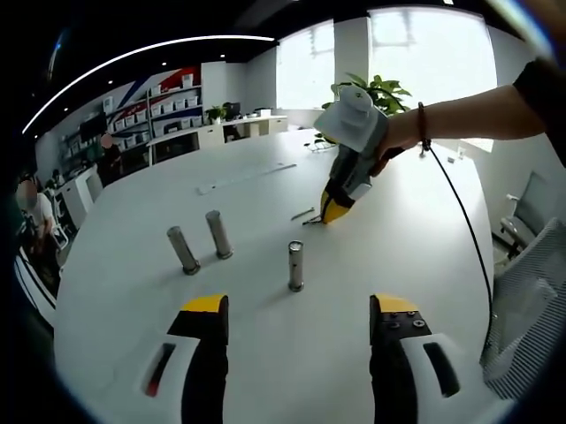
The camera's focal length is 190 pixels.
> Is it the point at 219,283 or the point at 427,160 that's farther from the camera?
The point at 427,160.
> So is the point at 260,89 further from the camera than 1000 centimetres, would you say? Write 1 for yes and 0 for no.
0
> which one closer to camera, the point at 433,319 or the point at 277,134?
The point at 433,319.
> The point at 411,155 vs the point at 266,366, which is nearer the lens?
The point at 266,366.
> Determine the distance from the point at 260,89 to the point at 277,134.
About 431.0 centimetres.
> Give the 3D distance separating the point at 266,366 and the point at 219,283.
About 11.5 centimetres.
